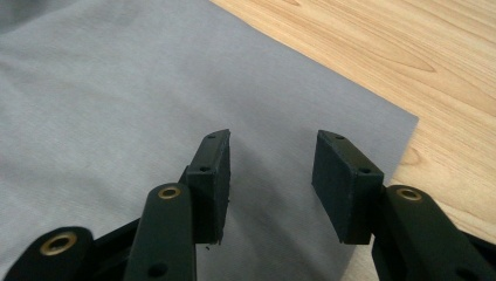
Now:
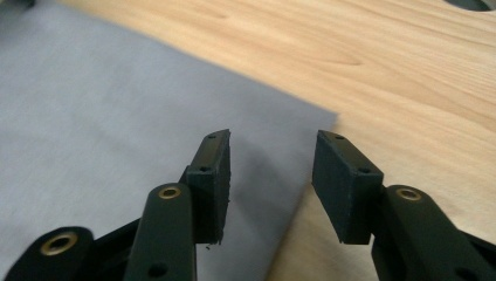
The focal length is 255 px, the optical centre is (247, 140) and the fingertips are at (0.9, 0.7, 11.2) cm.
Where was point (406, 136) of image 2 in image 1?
[481, 148]
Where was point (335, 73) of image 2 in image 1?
[410, 76]
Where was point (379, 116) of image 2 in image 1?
[454, 125]
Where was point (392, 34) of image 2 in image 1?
[468, 47]
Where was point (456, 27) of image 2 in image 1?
out of view
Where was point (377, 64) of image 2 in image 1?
[452, 75]
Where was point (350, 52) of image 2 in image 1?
[425, 58]
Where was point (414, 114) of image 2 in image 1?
[489, 128]
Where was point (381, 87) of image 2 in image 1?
[457, 97]
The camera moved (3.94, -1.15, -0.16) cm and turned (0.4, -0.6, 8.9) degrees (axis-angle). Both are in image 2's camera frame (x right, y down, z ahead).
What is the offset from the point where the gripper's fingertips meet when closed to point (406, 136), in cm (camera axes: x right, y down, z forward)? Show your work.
Same point in image 1: (481, 148)
Lens distortion: small
Corrected for the turn = (481, 148) rotated by (-0.4, 0.6, -8.9) degrees = (484, 113)
Disparity in x = 484 - 406 = 78 px
Pixels from centre = 484 - 247 = 237 px
Depth = (focal length × move right - pixels from centre × move ahead) / disparity = (255 × 3.94 - 237 × (-0.16)) / 78 = (1004.7 - (-37.92)) / 78 = 1042.62 / 78 = 13.4 cm
Right of the camera = (x - centre x) × depth / focal length = (406 - 247) × 13.4 / 255 = 8.4 cm
Down from the camera = (y - centre y) × depth / focal length = (136 - 140) × 13.4 / 255 = -0.2 cm
Offset = (right, down, depth) - fingertips = (8.4, -0.2, 13.4) - (0.9, 0.7, 11.2) = (7.5, -0.9, 2.2) cm
Would the fingertips close on that exact spot? no
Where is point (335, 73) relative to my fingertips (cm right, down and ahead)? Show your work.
Same point in image 1: (410, 76)
Lens distortion: small
Corrected for the turn = (410, 76) rotated by (-0.4, 0.6, -8.9) degrees = (402, 53)
Disparity in x = 402 - 335 = 67 px
Pixels from centre = 402 - 247 = 155 px
Depth = (focal length × move right - pixels from centre × move ahead) / disparity = (255 × 3.94 - 155 × (-0.16)) / 67 = (1004.7 - (-24.8)) / 67 = 1029.5 / 67 = 15.4 cm
Right of the camera = (x - centre x) × depth / focal length = (335 - 247) × 15.4 / 255 = 5.3 cm
Down from the camera = (y - centre y) × depth / focal length = (73 - 140) × 15.4 / 255 = -4.0 cm
Offset = (right, down, depth) - fingertips = (5.3, -4.0, 15.4) - (0.9, 0.7, 11.2) = (4.4, -4.7, 4.2) cm
Would the fingertips close on that exact spot? no
